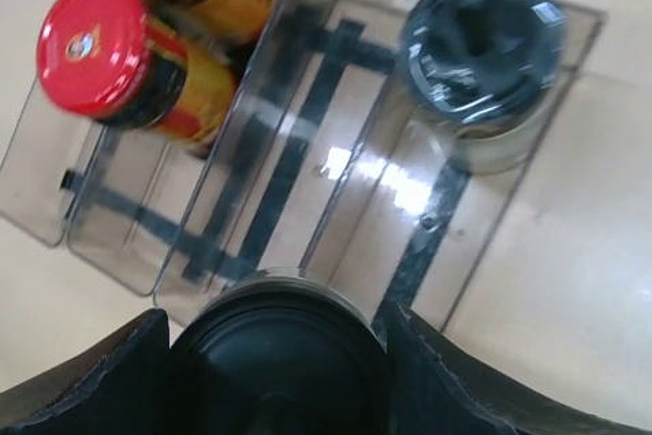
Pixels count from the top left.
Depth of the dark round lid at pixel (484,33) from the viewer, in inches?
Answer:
About 7.9 in
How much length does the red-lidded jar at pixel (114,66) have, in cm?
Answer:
About 10.1 cm
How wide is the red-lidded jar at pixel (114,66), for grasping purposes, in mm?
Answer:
About 55 mm
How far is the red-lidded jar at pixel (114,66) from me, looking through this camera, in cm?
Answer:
About 24.0 cm
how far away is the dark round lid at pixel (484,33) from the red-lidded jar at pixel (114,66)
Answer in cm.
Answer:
About 15.7 cm
